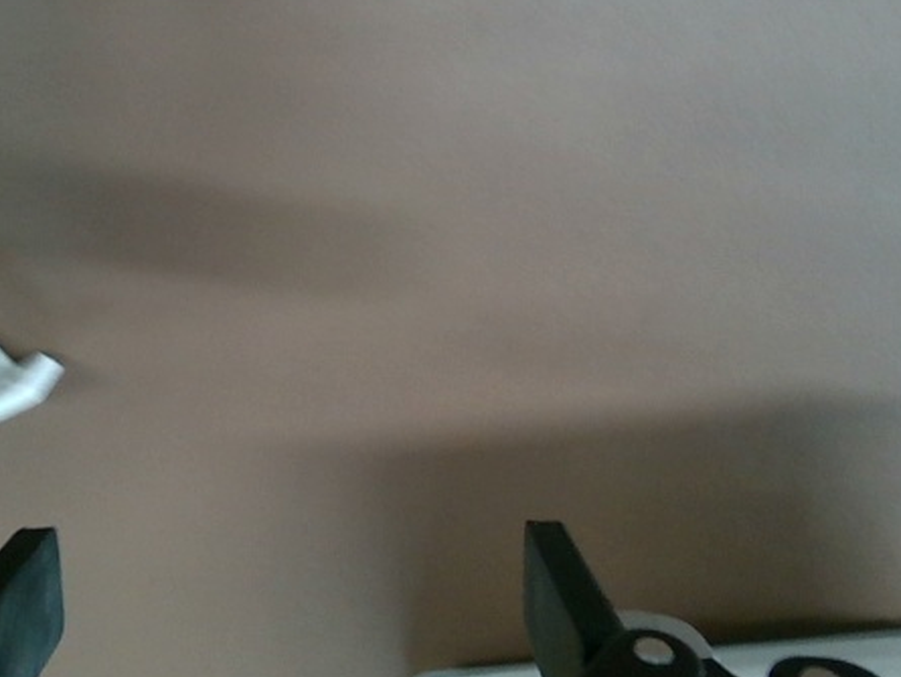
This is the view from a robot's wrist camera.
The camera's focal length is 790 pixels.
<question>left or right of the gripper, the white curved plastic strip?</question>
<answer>Left</answer>
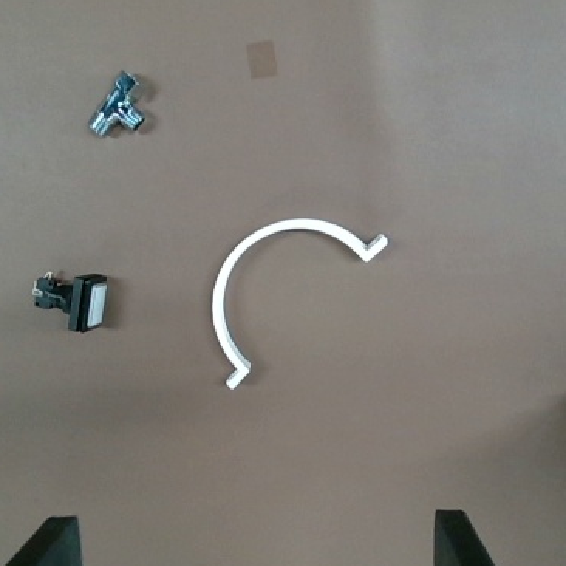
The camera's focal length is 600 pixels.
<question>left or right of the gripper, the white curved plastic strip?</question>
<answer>Right</answer>
